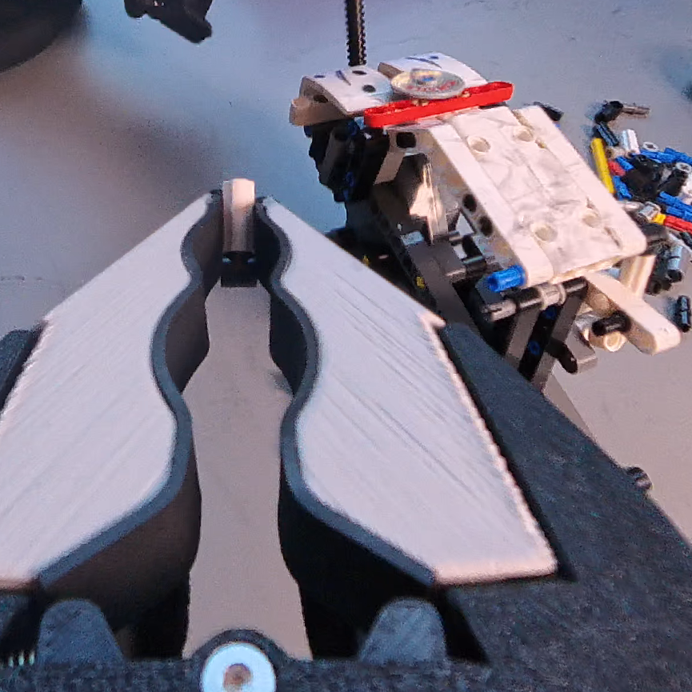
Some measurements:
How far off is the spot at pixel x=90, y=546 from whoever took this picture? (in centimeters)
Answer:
Around 6.5 centimeters.
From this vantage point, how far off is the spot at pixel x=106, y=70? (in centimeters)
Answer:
It's about 30.7 centimeters away.
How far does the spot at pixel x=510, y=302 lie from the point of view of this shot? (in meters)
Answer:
That's 0.189 meters.
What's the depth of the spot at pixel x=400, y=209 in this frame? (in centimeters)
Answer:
I'd estimate 22.1 centimeters.
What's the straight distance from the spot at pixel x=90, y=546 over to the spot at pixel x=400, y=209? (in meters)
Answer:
0.176 meters
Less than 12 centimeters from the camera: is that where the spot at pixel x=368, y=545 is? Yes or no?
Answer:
yes
